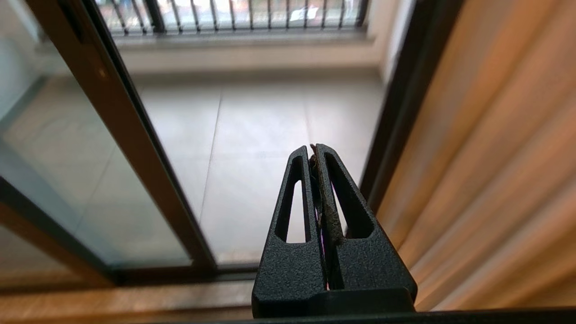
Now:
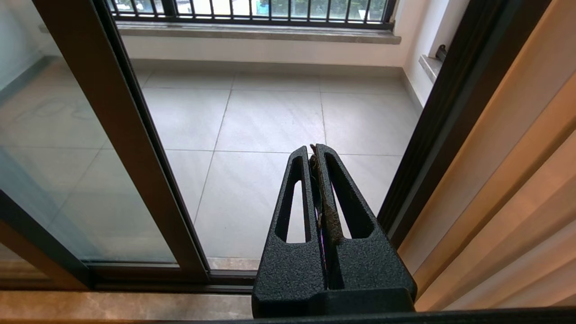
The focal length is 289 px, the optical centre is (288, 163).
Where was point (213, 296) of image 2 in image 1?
[222, 286]
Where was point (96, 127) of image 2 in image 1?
[124, 165]
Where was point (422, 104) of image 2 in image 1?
hidden
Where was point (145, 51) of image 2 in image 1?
[136, 65]
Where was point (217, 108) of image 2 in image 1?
[210, 115]
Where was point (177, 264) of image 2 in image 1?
[189, 262]
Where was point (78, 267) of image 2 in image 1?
[105, 270]
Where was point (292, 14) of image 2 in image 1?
[272, 23]
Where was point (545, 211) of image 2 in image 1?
[443, 212]
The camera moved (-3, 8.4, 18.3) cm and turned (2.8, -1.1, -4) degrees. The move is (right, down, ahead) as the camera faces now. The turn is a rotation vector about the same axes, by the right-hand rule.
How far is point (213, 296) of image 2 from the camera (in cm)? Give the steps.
In image 1: (222, 286)
Lens distortion: small
Without the rotation = (222, 286) rotated by (-2.8, 1.1, 4) degrees = (217, 298)
Shift in x = 217 − 213 = 4 px, too small to triangulate
Estimated depth ≈ 98.7 cm
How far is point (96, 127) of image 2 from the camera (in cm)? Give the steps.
In image 1: (124, 165)
Lens distortion: small
Without the rotation = (124, 165) rotated by (-2.8, 1.1, 4) degrees = (131, 168)
Shift in y = 168 − 127 = 41 px
Pixels from centre = 168 − 163 = 5 px
Depth = (focal length × move down − pixels from centre × move ahead) / shift = (289 × 8.4 − 5 × 18.3) / 41 = (2427.6 − 91.5) / 41 = 2336.1 / 41 = 57.0 cm
